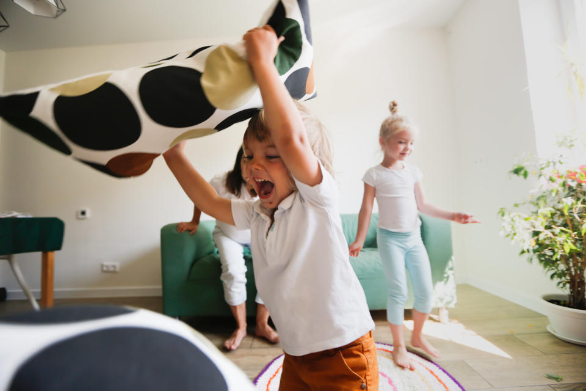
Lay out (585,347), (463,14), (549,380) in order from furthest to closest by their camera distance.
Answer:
1. (463,14)
2. (585,347)
3. (549,380)

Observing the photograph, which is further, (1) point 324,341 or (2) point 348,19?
(2) point 348,19

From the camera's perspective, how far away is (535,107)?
2137 millimetres

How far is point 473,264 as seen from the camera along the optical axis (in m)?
2.93

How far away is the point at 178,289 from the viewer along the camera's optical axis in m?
1.98

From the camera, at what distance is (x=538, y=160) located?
2.09 meters

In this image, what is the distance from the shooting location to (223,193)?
6.66 feet

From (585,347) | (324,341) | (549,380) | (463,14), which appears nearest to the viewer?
(324,341)

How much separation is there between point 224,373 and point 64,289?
3673 millimetres

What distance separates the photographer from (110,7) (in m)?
2.67

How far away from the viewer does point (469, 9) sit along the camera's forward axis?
2.80 metres

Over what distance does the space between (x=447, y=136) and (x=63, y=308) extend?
3409 millimetres

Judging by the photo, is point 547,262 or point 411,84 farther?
point 411,84

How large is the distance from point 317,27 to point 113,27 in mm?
1976

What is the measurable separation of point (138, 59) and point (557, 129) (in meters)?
3.73

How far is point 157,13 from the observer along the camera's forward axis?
2.78 metres

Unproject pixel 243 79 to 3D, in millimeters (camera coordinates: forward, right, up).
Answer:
(560, -90, 211)

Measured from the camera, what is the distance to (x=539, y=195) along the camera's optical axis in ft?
6.68

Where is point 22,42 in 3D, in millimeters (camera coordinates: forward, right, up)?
(3096, -2709, 1534)

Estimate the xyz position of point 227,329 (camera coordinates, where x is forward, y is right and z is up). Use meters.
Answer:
(1.99, -0.42, -0.87)

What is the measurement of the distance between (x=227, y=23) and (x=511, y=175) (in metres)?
2.81

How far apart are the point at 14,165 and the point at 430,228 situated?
3933 mm

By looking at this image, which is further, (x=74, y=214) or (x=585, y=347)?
(x=74, y=214)
